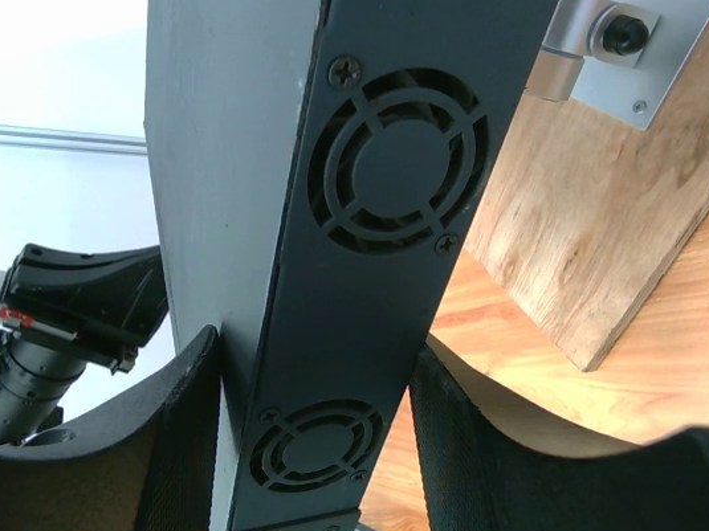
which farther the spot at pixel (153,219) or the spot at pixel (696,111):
spot at pixel (153,219)
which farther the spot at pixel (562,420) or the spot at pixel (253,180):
spot at pixel (253,180)
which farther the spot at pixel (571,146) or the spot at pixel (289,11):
spot at pixel (571,146)
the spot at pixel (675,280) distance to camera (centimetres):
34.7
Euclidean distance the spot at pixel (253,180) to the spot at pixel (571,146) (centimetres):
36.0
